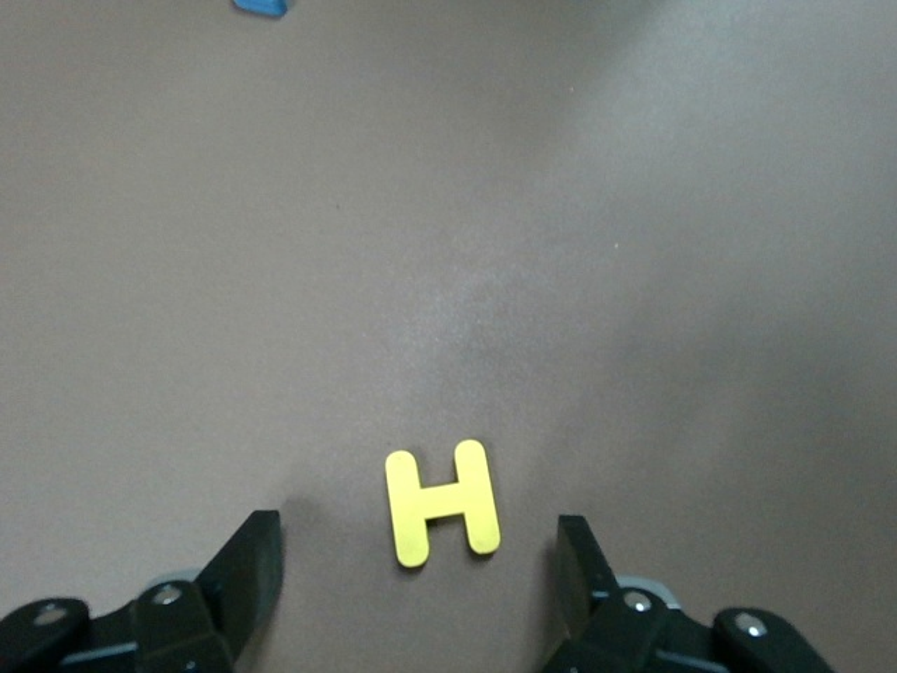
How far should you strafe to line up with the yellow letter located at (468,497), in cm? 1.5 centimetres to the right, approximately.
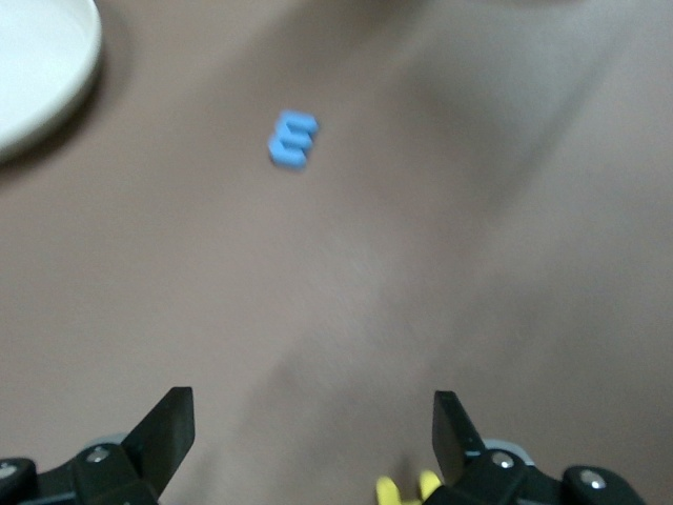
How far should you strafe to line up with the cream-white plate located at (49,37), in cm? 20.2 centimetres to the left, approximately.
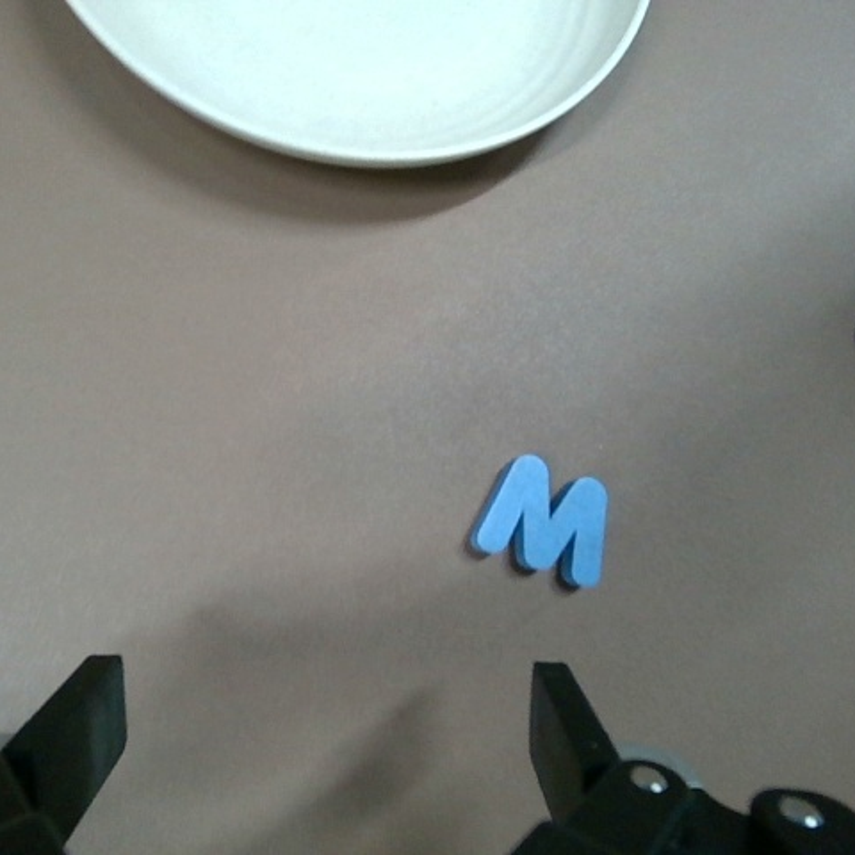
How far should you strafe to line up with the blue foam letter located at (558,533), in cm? 6.4 centimetres to the right, approximately.
